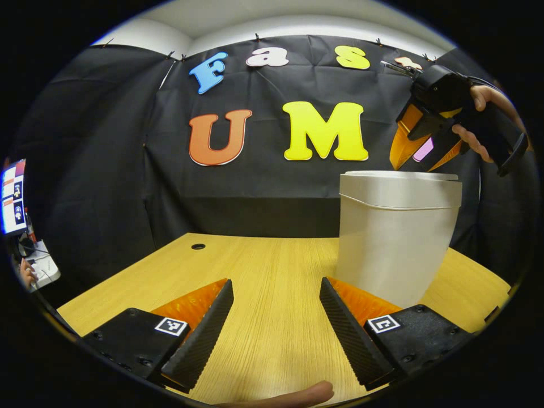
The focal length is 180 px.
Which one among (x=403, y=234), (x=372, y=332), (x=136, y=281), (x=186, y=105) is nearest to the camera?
(x=372, y=332)

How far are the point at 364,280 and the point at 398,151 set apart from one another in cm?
22.7

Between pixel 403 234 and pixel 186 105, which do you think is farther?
pixel 186 105

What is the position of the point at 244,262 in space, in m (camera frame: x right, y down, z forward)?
(-0.078, 0.186, 0.480)

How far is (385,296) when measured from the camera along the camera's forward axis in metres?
0.218

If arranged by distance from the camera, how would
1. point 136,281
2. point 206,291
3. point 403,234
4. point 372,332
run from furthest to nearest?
point 136,281
point 403,234
point 206,291
point 372,332

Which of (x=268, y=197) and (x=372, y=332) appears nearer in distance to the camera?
(x=372, y=332)

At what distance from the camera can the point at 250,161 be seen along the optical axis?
0.706 meters

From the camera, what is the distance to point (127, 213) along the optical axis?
607mm

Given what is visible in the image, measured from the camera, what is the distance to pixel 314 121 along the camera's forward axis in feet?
2.211

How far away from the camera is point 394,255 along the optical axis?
20.2 cm

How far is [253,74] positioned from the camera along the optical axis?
26.18 inches

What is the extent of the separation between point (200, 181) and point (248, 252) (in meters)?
0.401

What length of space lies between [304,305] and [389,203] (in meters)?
0.261

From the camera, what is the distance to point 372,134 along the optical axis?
65.9cm

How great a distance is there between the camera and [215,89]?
683mm

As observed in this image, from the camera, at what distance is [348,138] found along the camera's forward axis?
2.201ft

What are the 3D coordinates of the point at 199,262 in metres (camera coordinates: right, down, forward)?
(-0.210, 0.187, 0.465)

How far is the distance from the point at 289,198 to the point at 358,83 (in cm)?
75.2

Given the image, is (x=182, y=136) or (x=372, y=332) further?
(x=182, y=136)

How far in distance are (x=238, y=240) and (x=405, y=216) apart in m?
0.570

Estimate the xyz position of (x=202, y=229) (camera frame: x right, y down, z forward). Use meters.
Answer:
(-0.308, 0.123, 0.747)

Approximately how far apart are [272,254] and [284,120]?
0.592 m
